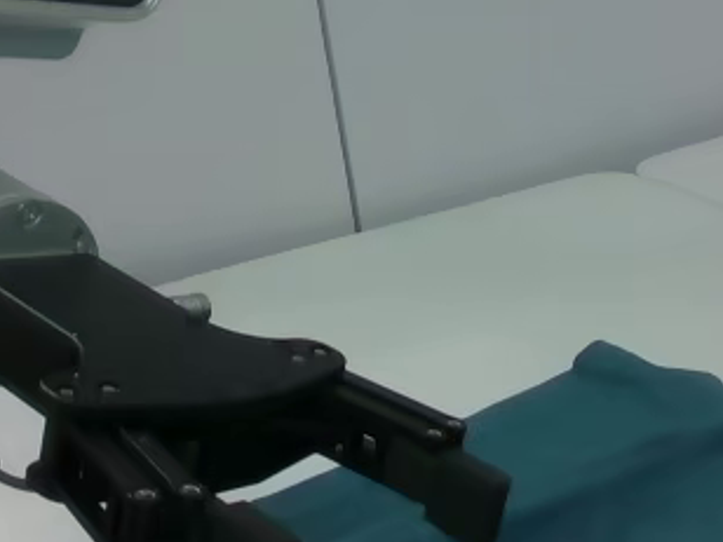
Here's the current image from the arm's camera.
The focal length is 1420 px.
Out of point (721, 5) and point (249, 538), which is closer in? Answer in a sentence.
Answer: When point (721, 5) and point (249, 538) are compared by distance to the camera, the closer is point (249, 538).
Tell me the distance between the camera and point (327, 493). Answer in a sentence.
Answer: Judging by eye, point (327, 493) is 57.1 centimeters from the camera.
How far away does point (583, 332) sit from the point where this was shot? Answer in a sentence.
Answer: The image puts point (583, 332) at a depth of 69.0 centimeters.
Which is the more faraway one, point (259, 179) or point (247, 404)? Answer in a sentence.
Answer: Measured from the camera, the farther of point (259, 179) and point (247, 404) is point (259, 179).
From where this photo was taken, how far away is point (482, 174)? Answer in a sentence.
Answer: The depth of point (482, 174) is 94.7 centimeters.
